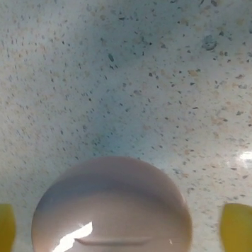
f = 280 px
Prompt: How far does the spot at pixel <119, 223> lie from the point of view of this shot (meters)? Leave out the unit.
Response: 0.081

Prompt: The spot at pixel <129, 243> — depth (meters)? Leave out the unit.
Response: 0.082

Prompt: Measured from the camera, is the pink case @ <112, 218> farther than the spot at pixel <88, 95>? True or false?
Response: False.

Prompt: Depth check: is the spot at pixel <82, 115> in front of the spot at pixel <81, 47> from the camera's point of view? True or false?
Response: False.

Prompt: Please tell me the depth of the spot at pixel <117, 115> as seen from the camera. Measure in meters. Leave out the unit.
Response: 0.200

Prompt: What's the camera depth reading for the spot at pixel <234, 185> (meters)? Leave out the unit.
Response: 0.176

